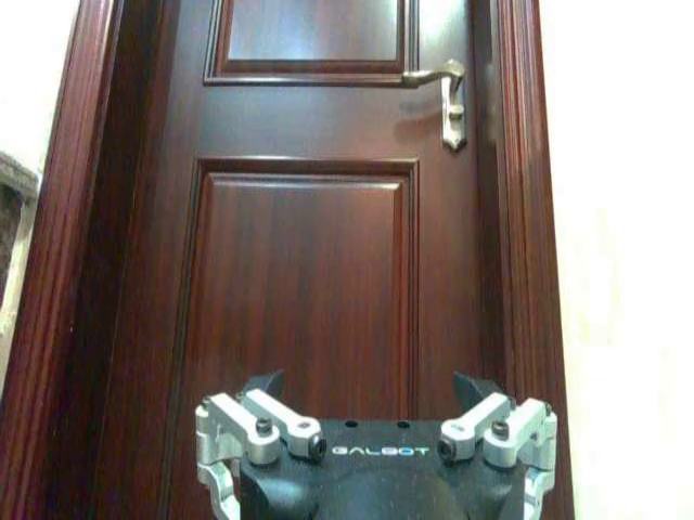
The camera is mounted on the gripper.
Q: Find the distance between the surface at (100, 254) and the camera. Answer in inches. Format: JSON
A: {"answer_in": 24}
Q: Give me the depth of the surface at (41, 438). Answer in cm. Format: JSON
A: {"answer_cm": 51}
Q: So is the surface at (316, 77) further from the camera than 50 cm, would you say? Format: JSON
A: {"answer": true}
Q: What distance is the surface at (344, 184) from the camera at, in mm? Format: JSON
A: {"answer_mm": 684}
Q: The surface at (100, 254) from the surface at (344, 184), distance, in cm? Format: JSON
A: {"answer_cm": 44}
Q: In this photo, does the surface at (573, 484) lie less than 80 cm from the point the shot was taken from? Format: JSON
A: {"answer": true}
